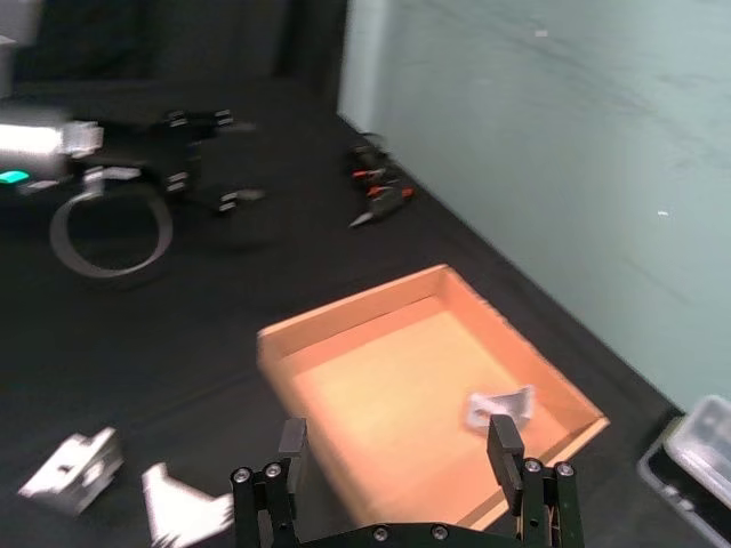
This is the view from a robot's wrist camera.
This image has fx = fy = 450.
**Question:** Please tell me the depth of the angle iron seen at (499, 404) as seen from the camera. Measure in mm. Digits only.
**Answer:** 375

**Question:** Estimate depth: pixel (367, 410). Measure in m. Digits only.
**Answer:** 0.360

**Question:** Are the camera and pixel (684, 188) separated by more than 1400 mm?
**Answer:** No.

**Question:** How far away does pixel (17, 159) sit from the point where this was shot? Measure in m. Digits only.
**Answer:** 0.321

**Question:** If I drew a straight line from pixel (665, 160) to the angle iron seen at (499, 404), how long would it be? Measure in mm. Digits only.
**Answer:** 474

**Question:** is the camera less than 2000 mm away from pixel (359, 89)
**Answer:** Yes.

